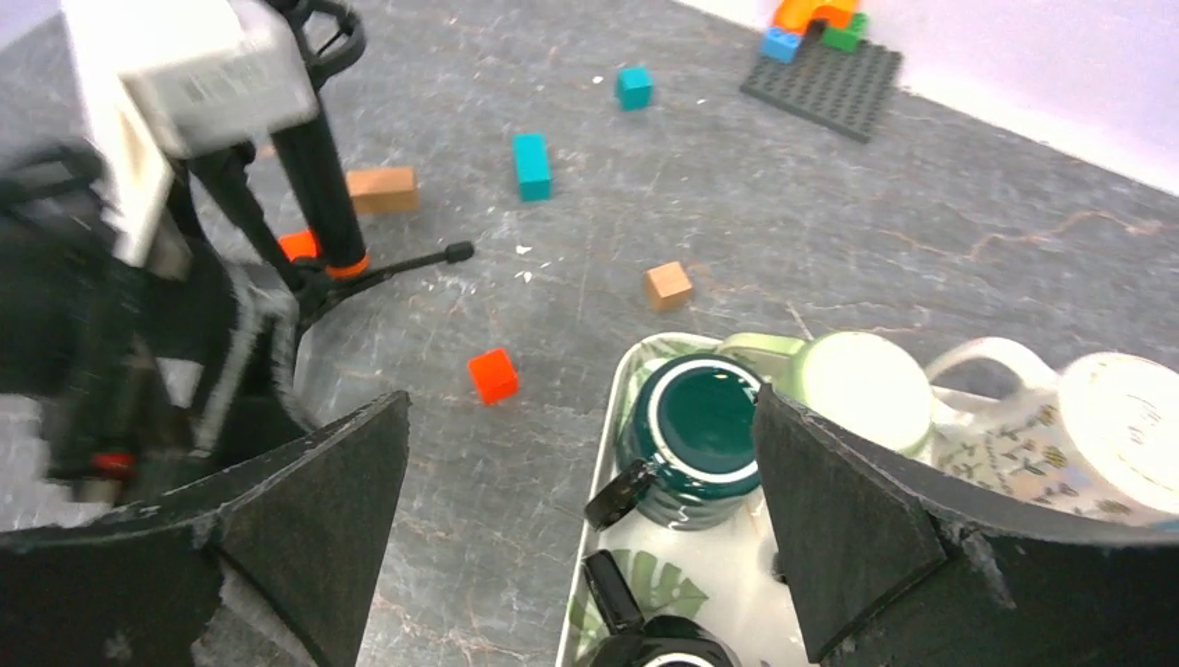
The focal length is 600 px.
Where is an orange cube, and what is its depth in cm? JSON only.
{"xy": [492, 374], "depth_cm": 39.4}
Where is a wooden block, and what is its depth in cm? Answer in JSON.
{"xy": [383, 188], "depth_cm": 45.8}
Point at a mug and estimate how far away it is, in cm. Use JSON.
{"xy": [686, 480], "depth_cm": 30.8}
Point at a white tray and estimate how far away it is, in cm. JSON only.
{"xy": [698, 573], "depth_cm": 36.5}
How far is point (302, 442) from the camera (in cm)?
10.8
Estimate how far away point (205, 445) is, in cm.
16.8
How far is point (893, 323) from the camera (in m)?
0.462
